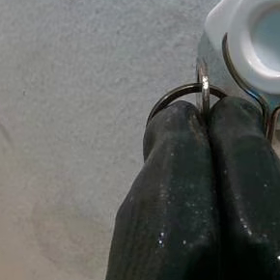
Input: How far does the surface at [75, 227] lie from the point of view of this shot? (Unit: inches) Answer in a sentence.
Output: Measured from the camera, the surface at [75, 227] is 8.8in away.
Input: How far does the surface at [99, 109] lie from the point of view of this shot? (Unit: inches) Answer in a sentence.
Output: Measured from the camera, the surface at [99, 109] is 7.0in away.
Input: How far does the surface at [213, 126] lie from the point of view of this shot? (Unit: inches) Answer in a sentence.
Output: Measured from the camera, the surface at [213, 126] is 4.0in away.
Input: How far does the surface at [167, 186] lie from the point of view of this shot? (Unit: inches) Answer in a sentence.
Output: Measured from the camera, the surface at [167, 186] is 2.5in away.
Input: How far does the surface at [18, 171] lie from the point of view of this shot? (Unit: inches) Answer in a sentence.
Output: Measured from the camera, the surface at [18, 171] is 10.2in away.
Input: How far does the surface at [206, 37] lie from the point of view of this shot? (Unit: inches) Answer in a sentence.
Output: Measured from the camera, the surface at [206, 37] is 4.9in away.
